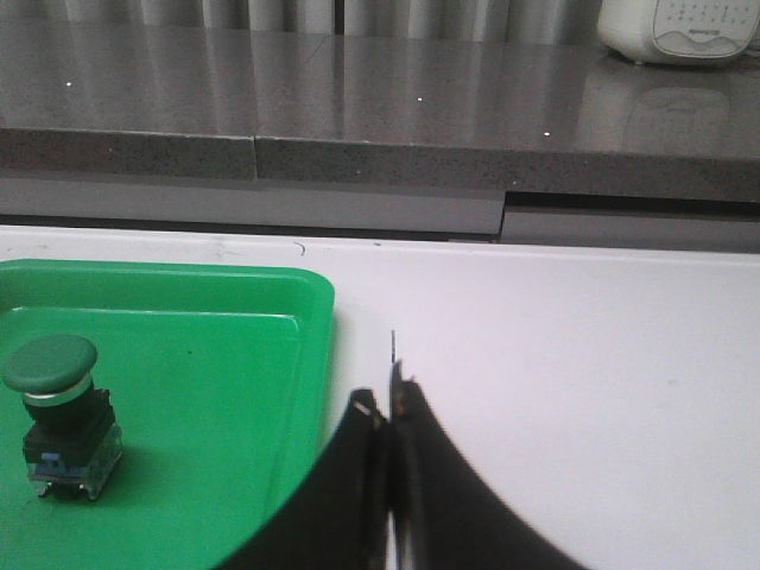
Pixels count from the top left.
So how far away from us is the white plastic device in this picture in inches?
32.6

